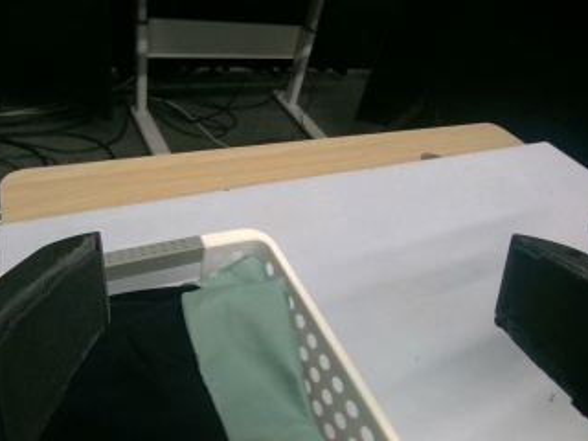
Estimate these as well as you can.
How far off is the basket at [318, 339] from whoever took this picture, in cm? Around 23.1 centimeters
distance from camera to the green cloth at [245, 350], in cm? Around 21.7 centimeters
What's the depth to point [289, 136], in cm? Around 183.4 centimeters
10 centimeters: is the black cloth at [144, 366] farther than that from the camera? Yes
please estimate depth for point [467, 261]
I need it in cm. Around 42.7 centimeters
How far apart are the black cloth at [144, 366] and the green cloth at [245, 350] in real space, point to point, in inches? Around 2.1 inches
